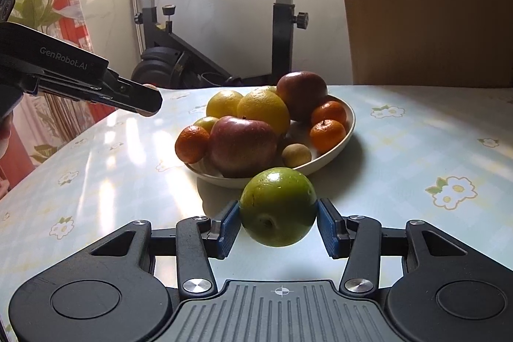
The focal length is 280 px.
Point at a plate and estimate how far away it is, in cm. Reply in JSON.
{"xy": [328, 157], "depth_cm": 24.6}
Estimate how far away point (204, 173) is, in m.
0.262
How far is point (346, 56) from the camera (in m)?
1.062
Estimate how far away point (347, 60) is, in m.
1.073
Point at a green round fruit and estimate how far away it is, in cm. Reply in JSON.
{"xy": [277, 207], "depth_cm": 12.7}
